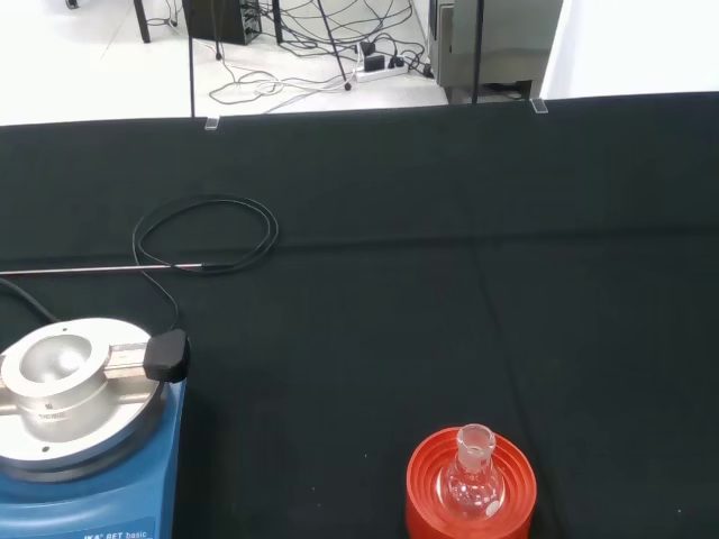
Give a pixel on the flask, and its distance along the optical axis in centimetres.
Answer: x=473, y=476, 48.6 centimeters
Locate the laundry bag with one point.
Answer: I can't find the laundry bag in this picture.
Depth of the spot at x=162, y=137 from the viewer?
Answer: 100.5 centimeters
